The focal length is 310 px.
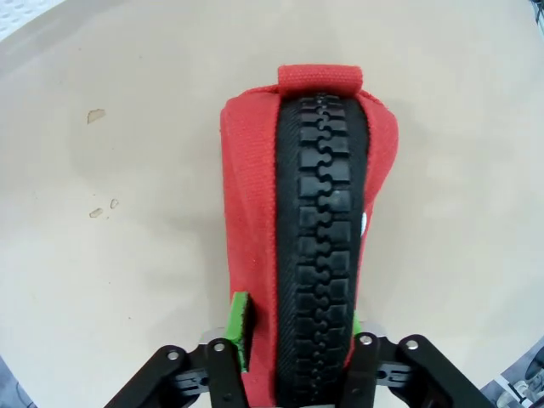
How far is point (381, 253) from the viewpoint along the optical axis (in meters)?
0.198

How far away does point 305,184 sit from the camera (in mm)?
80

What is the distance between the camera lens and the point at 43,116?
0.490ft

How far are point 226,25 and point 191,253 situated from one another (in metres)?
0.138

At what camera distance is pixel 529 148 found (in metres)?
0.205

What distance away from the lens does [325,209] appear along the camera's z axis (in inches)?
3.14

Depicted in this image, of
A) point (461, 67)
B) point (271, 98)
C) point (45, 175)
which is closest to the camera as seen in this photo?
point (271, 98)

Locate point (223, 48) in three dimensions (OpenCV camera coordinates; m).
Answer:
(-0.027, -0.092, 0.160)

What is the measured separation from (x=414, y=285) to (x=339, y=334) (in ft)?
0.488

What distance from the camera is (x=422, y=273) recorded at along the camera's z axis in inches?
8.12

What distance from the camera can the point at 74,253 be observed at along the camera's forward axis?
0.550ft

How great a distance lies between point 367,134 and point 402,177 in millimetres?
118

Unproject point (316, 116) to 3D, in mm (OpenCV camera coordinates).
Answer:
(13, -27, 86)

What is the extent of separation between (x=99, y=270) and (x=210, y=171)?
0.097 meters

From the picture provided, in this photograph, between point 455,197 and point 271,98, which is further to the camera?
point 455,197

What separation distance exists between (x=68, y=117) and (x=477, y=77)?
0.948ft

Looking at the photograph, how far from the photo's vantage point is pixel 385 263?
0.654 feet

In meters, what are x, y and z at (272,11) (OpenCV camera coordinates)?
(0.001, -0.118, 0.159)

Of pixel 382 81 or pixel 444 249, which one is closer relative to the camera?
pixel 382 81

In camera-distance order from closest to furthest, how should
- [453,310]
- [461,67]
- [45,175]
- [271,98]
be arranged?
[271,98], [45,175], [461,67], [453,310]

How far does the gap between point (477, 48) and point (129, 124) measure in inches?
10.19

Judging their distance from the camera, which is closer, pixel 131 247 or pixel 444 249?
pixel 131 247

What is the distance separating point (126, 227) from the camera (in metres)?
0.170
